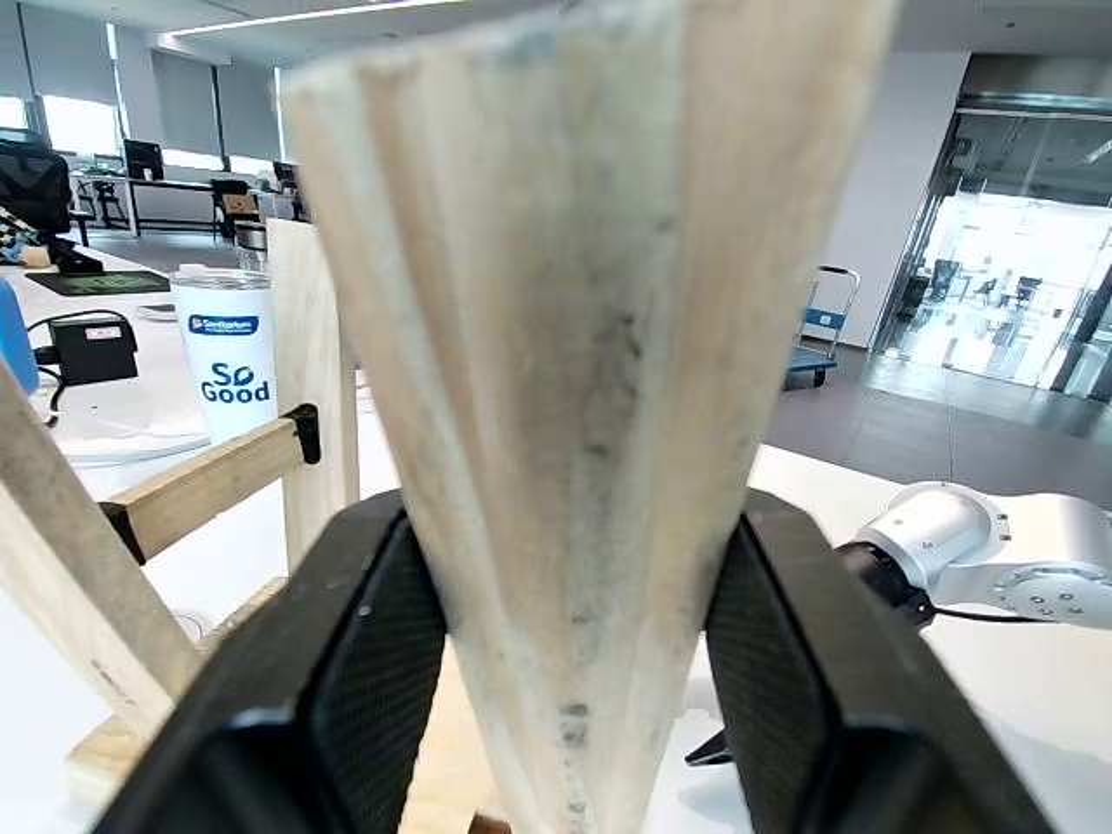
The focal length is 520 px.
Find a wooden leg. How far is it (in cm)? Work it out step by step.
Position in the image: (315, 360)
Edges: (279, 394), (353, 389)
Size in pixels = sqrt((353 - 279)**2 + (394 - 389)**2) = 74 px
True size ~ 3.9 cm
Distance = focal length * true size / size in pixels = 520 * 3.9 / 74 = 27.4 cm
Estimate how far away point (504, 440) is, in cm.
6.0
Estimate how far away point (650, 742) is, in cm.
9.7
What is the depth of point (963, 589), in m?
0.289
